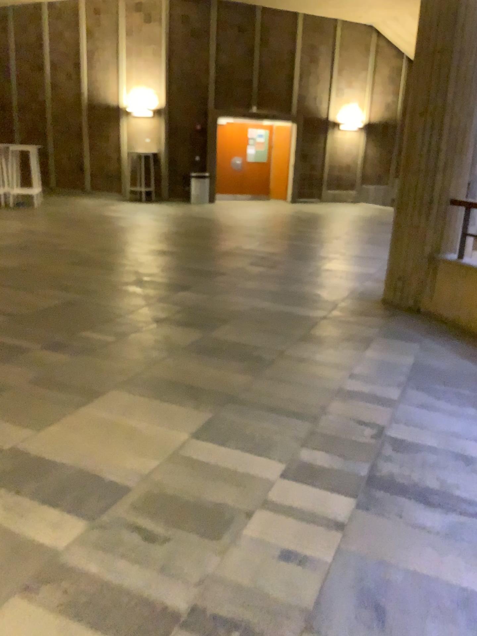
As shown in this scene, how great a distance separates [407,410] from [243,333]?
135 cm

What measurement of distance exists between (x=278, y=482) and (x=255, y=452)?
23 cm

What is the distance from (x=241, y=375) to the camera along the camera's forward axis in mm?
2996

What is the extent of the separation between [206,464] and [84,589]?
713mm

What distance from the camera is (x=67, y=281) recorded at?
4.88 m

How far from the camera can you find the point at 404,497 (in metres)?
1.95

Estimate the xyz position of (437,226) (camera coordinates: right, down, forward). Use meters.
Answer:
(1.59, -0.68, 4.24)

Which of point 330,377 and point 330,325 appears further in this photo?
point 330,325

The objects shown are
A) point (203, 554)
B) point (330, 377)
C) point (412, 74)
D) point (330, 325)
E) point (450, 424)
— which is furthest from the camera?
point (412, 74)

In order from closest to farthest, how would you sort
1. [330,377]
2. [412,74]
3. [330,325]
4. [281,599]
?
[281,599] < [330,377] < [330,325] < [412,74]

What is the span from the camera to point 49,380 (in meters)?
2.84

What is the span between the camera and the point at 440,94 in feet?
13.2

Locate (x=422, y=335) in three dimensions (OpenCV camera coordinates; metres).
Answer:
(1.32, 0.17, 3.82)

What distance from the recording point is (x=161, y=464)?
6.90 feet

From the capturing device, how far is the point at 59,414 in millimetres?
2477

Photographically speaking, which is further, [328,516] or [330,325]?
[330,325]

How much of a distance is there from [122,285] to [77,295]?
1.52 feet

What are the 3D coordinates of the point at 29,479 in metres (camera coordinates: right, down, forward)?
(-0.77, 0.62, 1.97)

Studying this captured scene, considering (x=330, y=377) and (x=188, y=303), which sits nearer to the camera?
(x=330, y=377)

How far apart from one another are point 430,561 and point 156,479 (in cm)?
97

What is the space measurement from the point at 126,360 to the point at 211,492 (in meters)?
1.38

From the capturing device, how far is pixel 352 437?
7.74 feet

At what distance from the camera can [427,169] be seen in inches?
165
